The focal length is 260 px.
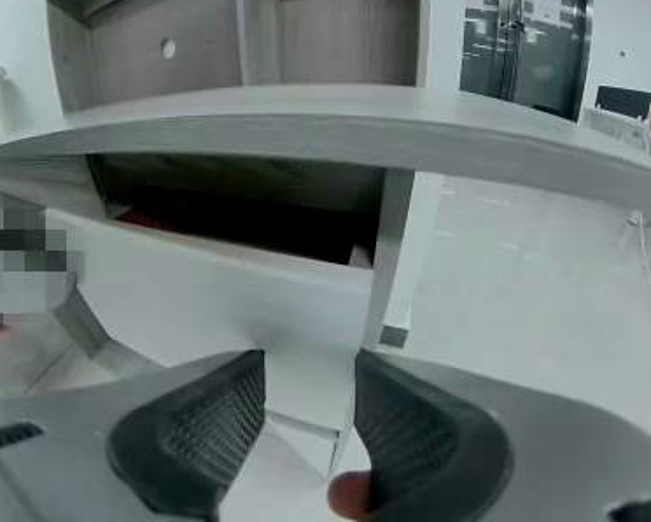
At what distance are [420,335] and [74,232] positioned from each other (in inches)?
35.11

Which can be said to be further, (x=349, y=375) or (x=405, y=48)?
(x=405, y=48)

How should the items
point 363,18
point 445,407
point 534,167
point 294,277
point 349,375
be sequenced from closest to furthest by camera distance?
point 534,167
point 445,407
point 294,277
point 349,375
point 363,18

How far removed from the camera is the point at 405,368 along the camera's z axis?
0.309 feet

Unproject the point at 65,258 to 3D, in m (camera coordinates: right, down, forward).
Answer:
(-0.168, 0.004, 0.129)

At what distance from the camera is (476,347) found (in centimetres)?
79.5

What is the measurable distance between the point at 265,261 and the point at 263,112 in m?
0.06

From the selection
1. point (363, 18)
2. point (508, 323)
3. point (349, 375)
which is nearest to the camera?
point (349, 375)

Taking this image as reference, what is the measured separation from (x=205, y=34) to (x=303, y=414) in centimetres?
65.1

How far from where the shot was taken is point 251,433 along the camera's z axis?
0.331 ft

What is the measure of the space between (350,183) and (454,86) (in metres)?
0.42

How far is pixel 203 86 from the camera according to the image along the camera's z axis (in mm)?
469

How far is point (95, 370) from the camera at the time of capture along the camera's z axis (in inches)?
25.61

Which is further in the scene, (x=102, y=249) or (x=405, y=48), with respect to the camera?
(x=405, y=48)

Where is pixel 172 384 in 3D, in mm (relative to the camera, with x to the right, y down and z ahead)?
(-46, 39, 71)

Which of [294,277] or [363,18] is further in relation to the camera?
[363,18]

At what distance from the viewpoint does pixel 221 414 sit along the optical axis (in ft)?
0.26

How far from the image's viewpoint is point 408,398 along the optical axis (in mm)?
79

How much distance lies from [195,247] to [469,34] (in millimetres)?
3325

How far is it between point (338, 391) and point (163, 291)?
96mm

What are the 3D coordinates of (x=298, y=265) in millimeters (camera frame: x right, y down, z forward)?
(-10, 2, 96)

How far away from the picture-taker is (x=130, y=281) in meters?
0.12

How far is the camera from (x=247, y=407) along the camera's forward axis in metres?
0.10
